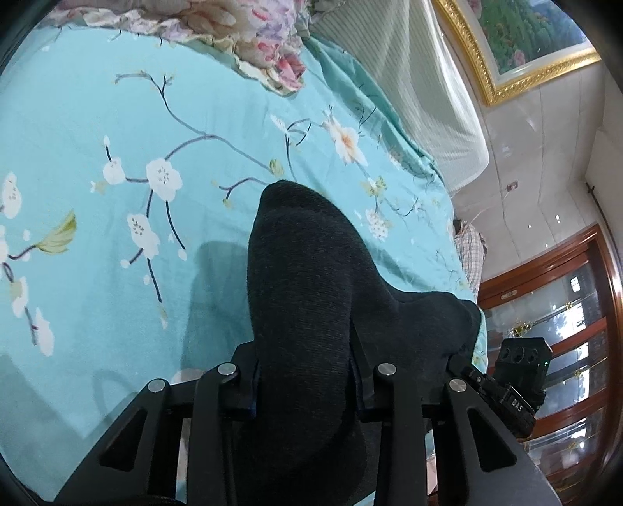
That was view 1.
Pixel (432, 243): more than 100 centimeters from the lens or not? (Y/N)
N
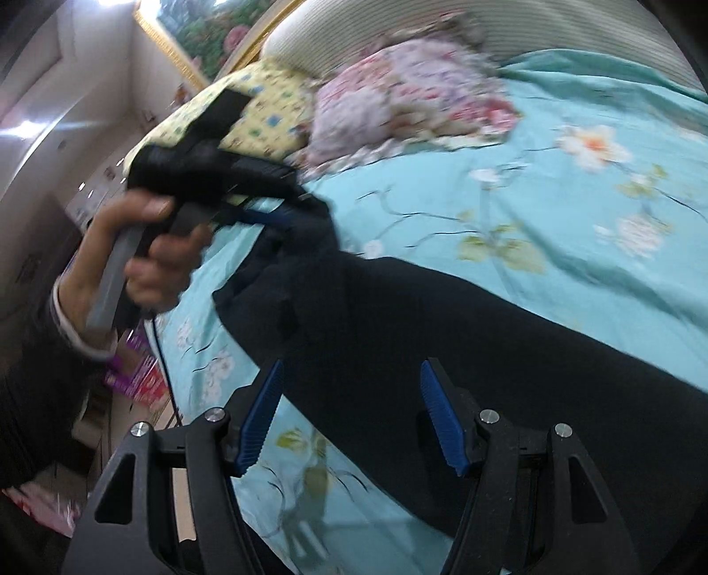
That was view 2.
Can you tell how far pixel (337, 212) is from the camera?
37.9 centimeters
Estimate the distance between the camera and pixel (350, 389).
18.8 centimeters
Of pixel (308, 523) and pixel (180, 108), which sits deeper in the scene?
pixel (180, 108)
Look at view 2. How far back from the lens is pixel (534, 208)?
20.1 centimeters
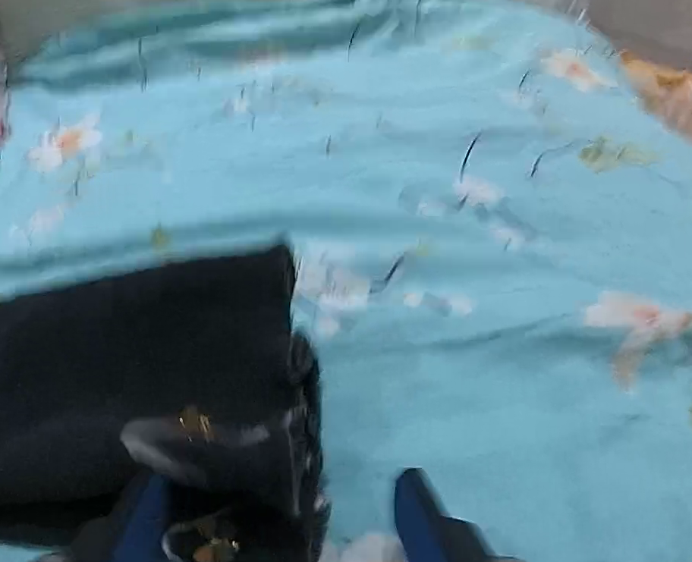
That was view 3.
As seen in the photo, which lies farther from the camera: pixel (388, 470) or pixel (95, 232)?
pixel (95, 232)
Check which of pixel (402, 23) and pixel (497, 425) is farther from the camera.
pixel (402, 23)
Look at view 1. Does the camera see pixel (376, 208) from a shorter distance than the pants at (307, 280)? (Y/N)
N
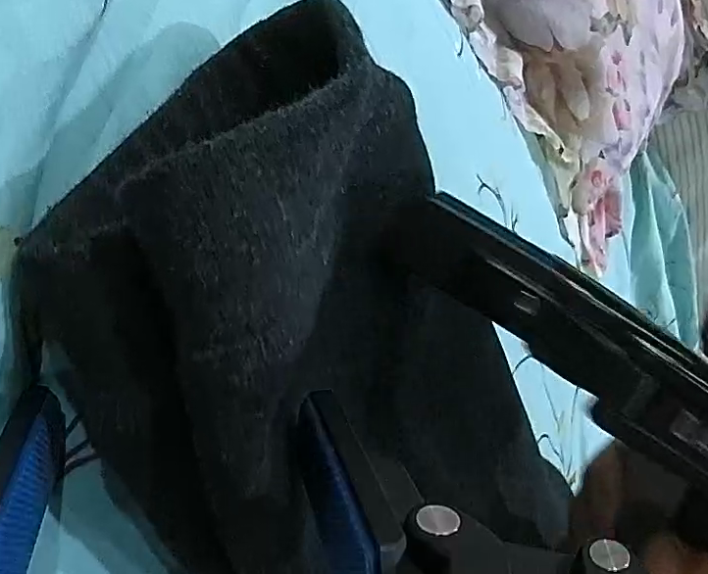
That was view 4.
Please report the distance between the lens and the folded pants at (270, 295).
10.1 centimeters
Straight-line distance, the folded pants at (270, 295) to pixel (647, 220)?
60.7 centimeters
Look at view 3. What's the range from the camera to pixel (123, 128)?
40.8 centimeters
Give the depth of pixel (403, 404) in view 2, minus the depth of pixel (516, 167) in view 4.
-21.8 centimeters
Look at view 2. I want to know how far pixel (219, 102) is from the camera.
14.1 centimeters
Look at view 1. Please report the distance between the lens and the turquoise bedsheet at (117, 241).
9.5 centimeters
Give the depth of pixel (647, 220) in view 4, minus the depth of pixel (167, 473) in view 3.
48.7 centimeters
